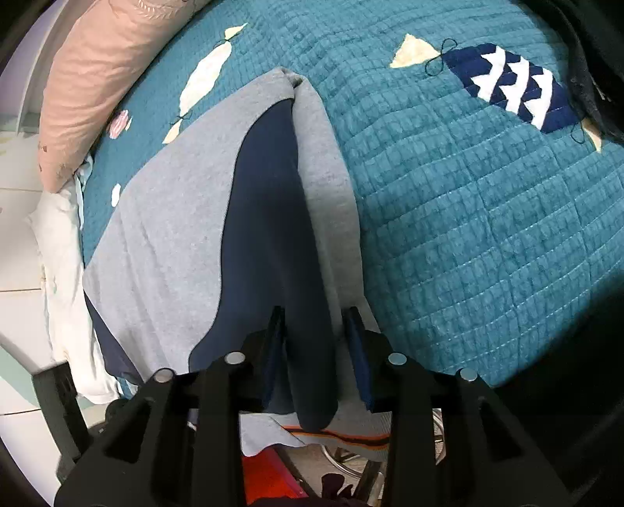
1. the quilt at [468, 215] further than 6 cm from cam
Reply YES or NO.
YES.
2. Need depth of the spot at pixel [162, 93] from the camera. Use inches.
It's 10.0 in away.
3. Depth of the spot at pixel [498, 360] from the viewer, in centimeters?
About 10.9 cm.
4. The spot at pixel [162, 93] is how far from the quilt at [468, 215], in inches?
About 16.5 in apart.
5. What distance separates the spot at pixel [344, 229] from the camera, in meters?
That's 0.142 m.
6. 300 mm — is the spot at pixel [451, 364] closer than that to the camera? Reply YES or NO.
YES.
